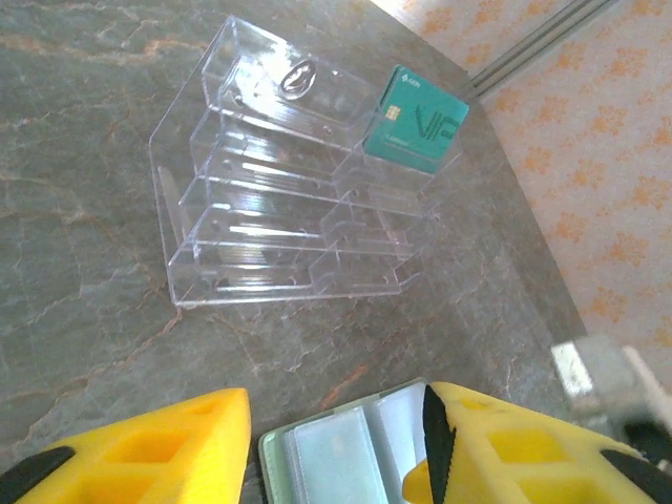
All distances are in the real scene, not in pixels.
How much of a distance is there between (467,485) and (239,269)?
20.3cm

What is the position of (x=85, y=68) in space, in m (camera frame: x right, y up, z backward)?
(-0.141, 0.106, -0.236)

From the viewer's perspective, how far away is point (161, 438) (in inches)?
2.86

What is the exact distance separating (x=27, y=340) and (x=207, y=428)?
13.8 centimetres

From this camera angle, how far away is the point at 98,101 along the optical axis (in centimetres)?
23.2

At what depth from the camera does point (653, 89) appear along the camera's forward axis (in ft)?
2.118

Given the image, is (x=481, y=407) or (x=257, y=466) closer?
(x=481, y=407)

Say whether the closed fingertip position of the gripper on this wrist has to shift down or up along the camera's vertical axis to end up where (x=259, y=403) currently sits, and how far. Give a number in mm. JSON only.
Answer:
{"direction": "down", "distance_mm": 47}

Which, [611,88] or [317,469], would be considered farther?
[611,88]

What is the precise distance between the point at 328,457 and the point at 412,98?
0.221m

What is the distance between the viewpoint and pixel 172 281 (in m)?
0.217

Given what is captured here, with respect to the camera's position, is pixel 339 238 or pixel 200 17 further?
pixel 200 17

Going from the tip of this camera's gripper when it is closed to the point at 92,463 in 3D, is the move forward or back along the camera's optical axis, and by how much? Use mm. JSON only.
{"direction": "back", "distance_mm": 32}

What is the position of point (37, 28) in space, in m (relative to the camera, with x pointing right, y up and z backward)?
(-0.162, 0.123, -0.226)

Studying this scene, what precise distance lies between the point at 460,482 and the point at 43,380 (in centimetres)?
16.8

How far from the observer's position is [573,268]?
0.704 meters

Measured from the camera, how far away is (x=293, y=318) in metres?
0.262

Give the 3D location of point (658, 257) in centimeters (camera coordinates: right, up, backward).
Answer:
(49.8, -0.7, -62.2)

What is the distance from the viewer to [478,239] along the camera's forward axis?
0.509 metres

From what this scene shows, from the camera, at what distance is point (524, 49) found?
773mm

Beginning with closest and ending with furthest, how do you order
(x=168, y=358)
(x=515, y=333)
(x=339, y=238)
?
(x=168, y=358), (x=339, y=238), (x=515, y=333)

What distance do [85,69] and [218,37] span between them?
105mm

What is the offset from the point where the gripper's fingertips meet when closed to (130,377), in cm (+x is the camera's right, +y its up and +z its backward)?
(-9.2, -2.2, -9.2)

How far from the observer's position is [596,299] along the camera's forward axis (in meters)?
0.675

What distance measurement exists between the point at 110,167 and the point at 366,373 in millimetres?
204

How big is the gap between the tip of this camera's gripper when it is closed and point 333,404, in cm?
17.3

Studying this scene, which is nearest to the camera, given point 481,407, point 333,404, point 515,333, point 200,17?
point 481,407
